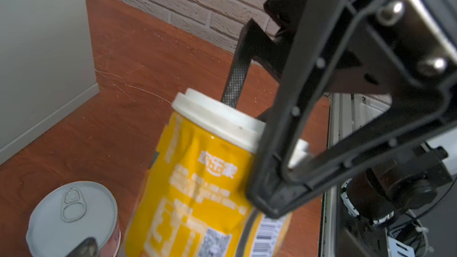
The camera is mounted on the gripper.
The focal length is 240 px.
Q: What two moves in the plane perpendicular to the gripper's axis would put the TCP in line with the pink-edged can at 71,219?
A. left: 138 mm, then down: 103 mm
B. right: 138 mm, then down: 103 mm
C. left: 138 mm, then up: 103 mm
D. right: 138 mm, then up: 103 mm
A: A.
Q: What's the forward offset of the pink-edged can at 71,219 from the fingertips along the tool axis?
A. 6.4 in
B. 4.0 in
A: B.
